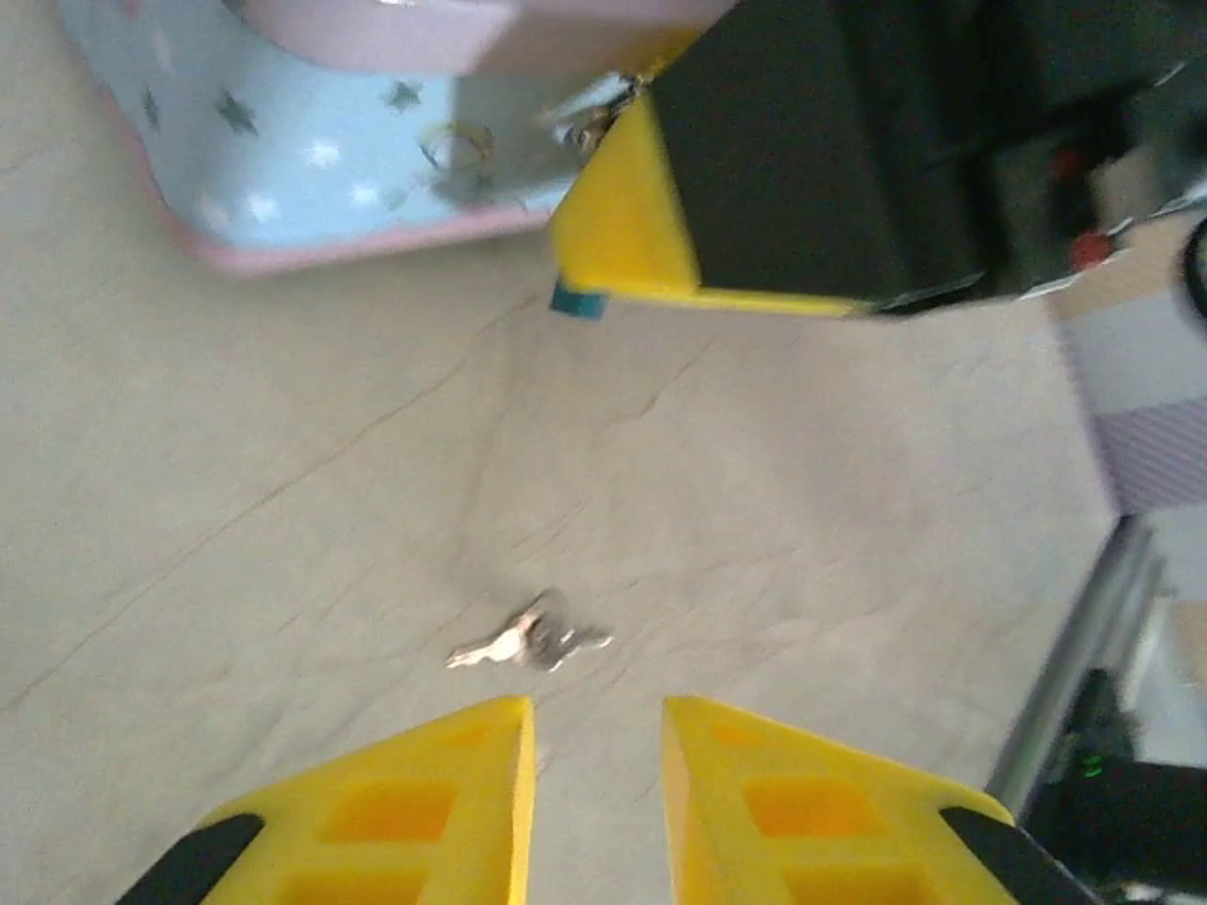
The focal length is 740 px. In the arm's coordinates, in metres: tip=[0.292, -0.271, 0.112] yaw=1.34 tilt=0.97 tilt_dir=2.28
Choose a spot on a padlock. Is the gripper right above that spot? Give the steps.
Padlock: at (579, 298)
Going straight down, the gripper lands at: (318, 706)
Offset right in the image ≈ 0.029 m
Offset up in the image ≈ 0.086 m
Image right, in the arm's axes = (cos(yaw), sin(yaw)) = (cos(1.34), sin(1.34)) = (0.229, 0.973)
Image up, in the arm's axes = (-sin(yaw), cos(yaw)) = (-0.973, 0.229)
Move = offset right · image right + offset up · image up = 0.029 · (0.229, 0.973) + 0.086 · (-0.973, 0.229) = (-0.077, 0.048) m
Goal = tip + move = (0.292, -0.271) + (-0.077, 0.048) = (0.215, -0.223) m
Distance to move = √((-0.077)² + 0.048²) = 0.091 m
Lined up (within 0.02 m)? 0.091 ≥ 0.02, so no
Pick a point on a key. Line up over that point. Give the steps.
Key: at (529, 640)
Going straight down, the gripper lands at: (318, 706)
Offset right in the image ≈ 0.055 m
Offset up in the image ≈ 0.015 m
Image right, in the arm's axes = (cos(yaw), sin(yaw)) = (cos(1.34), sin(1.34)) = (0.229, 0.973)
Image up, in the arm's axes = (-sin(yaw), cos(yaw)) = (-0.973, 0.229)
Move = offset right · image right + offset up · image up = 0.055 · (0.229, 0.973) + 0.015 · (-0.973, 0.229) = (-0.002, 0.057) m
Goal = tip + move = (0.292, -0.271) + (-0.002, 0.057) = (0.290, -0.214) m
Distance to move = √((-0.002)² + 0.057²) = 0.057 m
Lined up before moving (within 0.02 m)? 0.057 ≥ 0.02, so no
